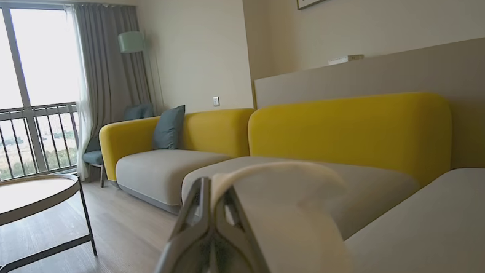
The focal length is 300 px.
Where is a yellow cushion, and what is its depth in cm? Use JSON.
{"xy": [383, 131], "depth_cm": 131.8}
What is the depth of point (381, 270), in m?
0.58
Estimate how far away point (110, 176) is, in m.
2.81
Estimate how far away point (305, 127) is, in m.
1.65
